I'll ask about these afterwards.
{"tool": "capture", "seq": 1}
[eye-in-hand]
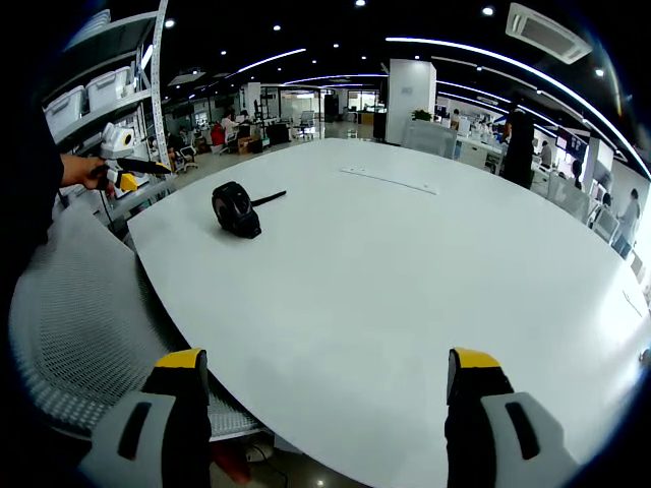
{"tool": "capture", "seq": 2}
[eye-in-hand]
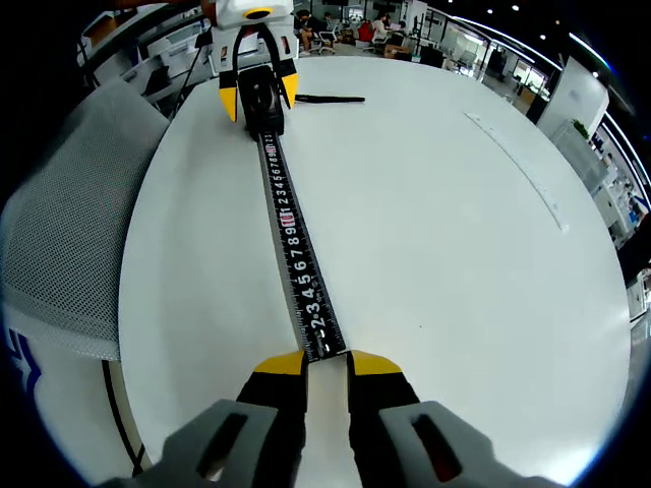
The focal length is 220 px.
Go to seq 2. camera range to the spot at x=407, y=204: 18.3 cm
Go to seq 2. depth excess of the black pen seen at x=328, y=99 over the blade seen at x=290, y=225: 11.5 cm
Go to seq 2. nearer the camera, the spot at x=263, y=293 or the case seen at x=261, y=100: the spot at x=263, y=293
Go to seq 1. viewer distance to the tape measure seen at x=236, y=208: 32.1 cm
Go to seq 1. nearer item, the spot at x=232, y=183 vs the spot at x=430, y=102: the spot at x=232, y=183
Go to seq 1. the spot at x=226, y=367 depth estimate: 17.4 cm
